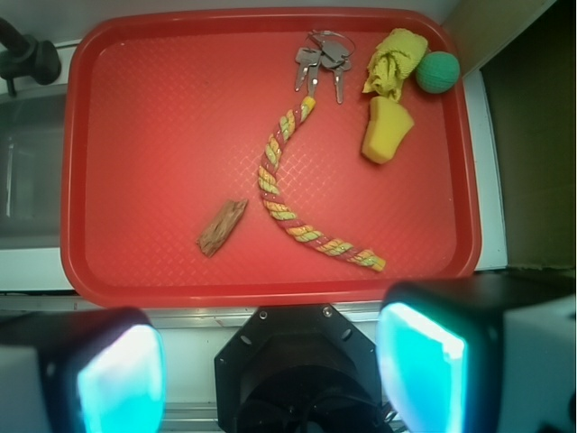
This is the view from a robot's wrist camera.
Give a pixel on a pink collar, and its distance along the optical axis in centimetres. pink collar not found
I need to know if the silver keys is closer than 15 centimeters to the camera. no
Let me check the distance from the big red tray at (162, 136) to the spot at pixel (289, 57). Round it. approx. 15 centimeters
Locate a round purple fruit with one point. no round purple fruit in view
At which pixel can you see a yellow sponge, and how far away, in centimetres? (385, 131), 27 centimeters
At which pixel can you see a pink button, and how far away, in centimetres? no pink button visible
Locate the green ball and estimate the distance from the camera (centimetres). (438, 72), 27 centimeters
